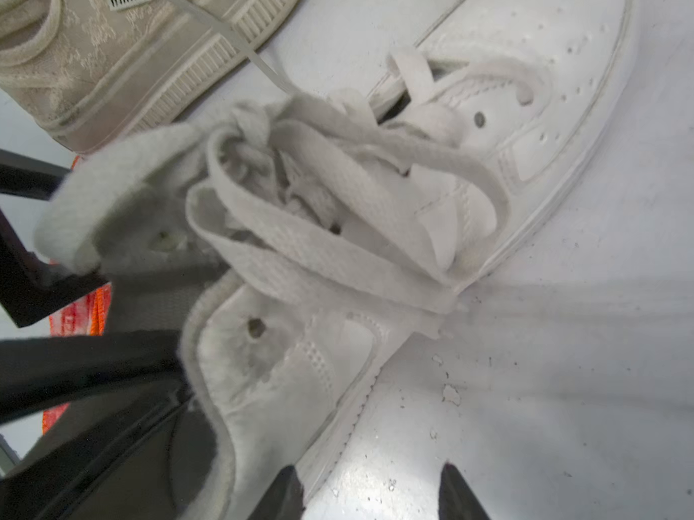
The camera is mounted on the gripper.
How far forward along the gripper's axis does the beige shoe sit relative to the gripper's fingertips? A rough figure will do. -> roughly 0.19 m
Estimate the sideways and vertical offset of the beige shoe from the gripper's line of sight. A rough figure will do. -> left by 0.17 m and up by 0.11 m
